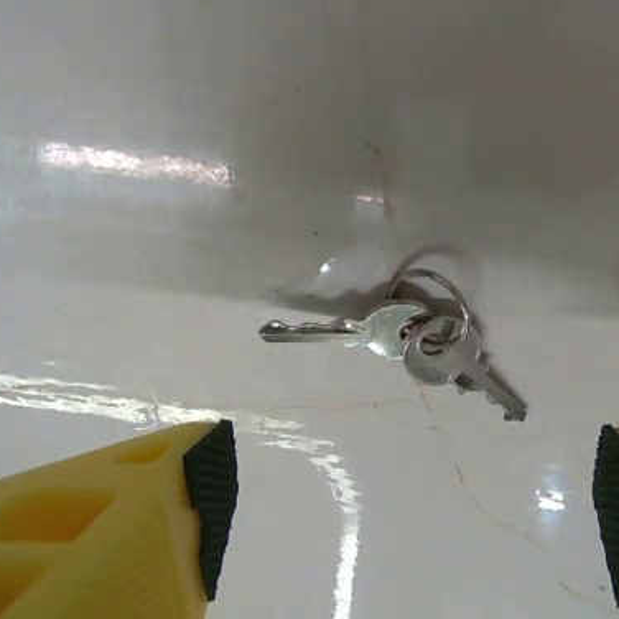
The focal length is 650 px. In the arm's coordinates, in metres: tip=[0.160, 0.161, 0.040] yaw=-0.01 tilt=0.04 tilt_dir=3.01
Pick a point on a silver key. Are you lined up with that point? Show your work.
Silver key: at (382, 331)
Going straight down, the gripper lands at: (421, 347)
Gap right in the image ≈ -0.007 m
Gap up in the image ≈ 0.003 m
Image right, in the arm's axes = (cos(yaw), sin(yaw)) = (cos(-0.01), sin(-0.01)) = (1.000, -0.010)
Image up, in the arm's axes = (-sin(yaw), cos(yaw)) = (0.010, 1.000)
Move = gap right × image right + gap up × image up = -0.007 × (1.000, -0.010) + 0.003 × (0.010, 1.000) = (-0.007, 0.003) m
Target = tip + move = (0.160, 0.161) + (-0.007, 0.003) = (0.153, 0.164) m
Length of the move = √((-0.007)² + 0.003²) = 0.008 m
Lined up (within 0.02 m)? 0.008 < 0.02, so yes
